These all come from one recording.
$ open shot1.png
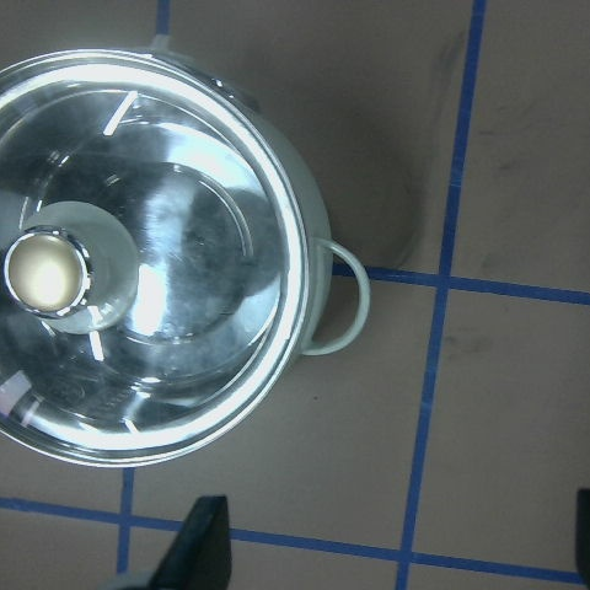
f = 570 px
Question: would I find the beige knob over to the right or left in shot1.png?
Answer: left

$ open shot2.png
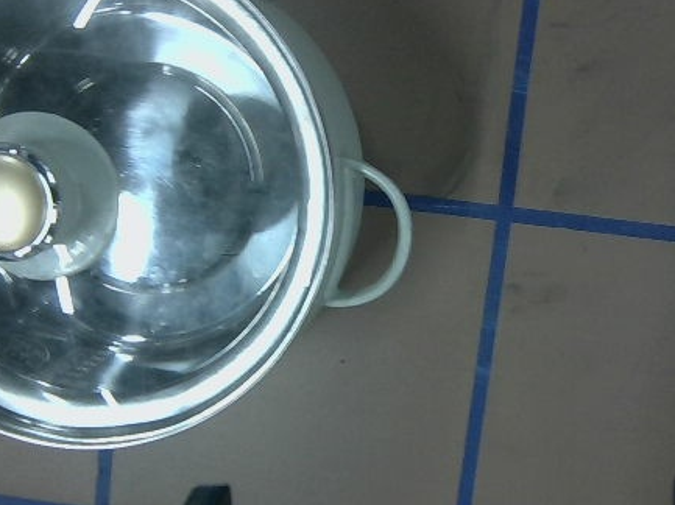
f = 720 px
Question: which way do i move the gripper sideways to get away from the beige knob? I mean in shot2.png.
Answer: right

